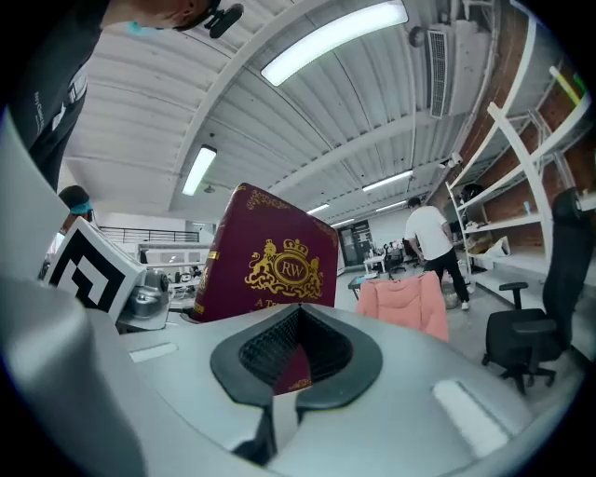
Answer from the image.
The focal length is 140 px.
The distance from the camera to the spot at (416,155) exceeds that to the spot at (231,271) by 8.0 ft.
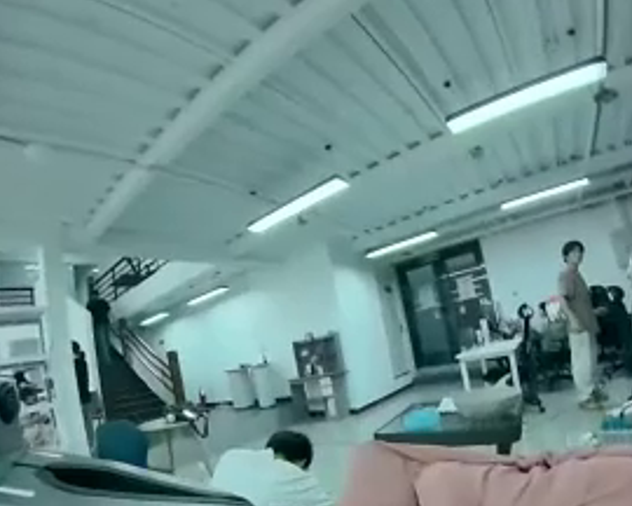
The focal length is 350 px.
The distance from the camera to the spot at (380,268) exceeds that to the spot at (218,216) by 4.2 ft.
